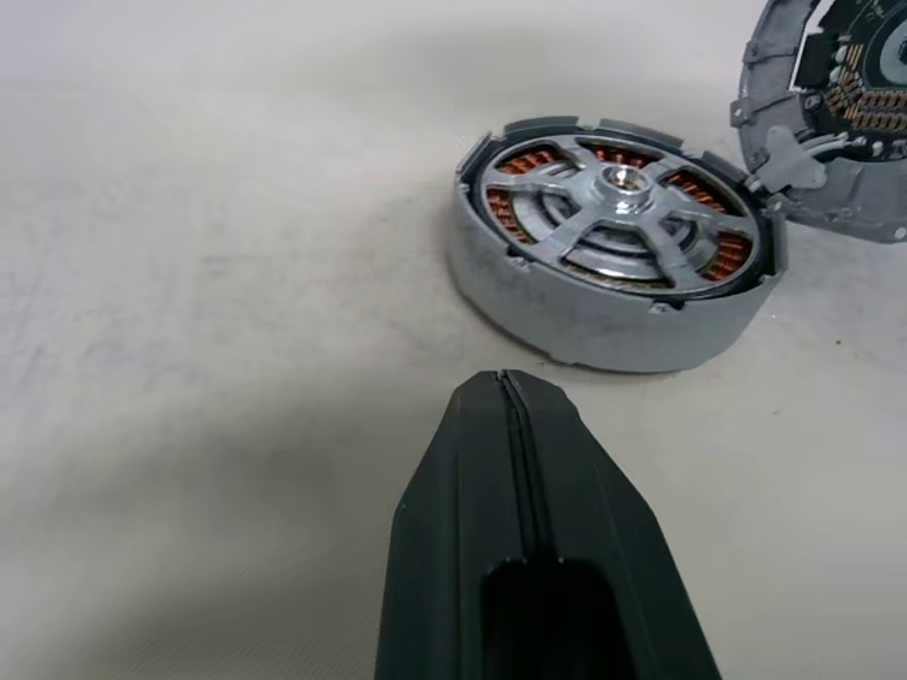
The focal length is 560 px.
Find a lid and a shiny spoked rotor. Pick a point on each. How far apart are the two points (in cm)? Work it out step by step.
Lid: pixel (819, 109), depth ≈ 14.1 cm
Shiny spoked rotor: pixel (631, 216), depth ≈ 14.9 cm
Offset across the image ≈ 5.2 cm
Depth offset = 14.9 − 14.1 = 0.8 cm
Total distance = √(offset across the image² + depth offset²) = √(5.2² + 0.8²) = 5.3 cm
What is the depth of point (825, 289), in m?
0.18
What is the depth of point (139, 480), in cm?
11.3
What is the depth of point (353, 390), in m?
0.13
